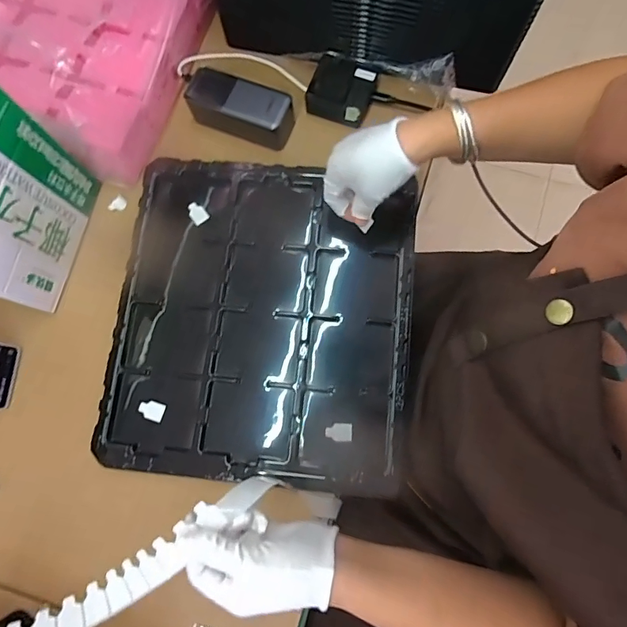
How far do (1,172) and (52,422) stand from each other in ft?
0.920

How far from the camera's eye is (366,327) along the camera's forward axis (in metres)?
0.513

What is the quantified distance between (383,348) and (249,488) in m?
0.213

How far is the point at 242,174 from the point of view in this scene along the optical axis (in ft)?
1.825

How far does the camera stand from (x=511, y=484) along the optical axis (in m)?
0.297

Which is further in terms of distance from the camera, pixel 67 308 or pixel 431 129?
pixel 67 308

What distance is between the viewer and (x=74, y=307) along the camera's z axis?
549 millimetres

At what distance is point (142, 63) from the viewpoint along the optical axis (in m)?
0.548

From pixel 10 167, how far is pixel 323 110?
358 millimetres

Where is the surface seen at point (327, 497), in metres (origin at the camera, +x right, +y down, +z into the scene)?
(0.015, 0.204, 0.491)

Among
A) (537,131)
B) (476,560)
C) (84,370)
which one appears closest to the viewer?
(537,131)

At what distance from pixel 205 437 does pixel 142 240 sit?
9.70 inches

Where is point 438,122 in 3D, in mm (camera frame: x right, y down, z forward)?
(118, -180, 419)

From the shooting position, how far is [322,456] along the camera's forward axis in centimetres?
48.3

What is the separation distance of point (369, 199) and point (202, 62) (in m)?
0.318

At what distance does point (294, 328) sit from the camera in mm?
521

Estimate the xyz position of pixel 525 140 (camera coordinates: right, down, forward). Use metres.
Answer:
(0.203, -0.165, 0.425)

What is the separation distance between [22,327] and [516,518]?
56.8cm

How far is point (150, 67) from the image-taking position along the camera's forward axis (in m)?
0.547

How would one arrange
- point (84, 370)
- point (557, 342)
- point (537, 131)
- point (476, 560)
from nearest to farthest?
1. point (557, 342)
2. point (537, 131)
3. point (476, 560)
4. point (84, 370)

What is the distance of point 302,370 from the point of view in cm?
50.6

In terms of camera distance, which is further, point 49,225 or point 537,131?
point 49,225
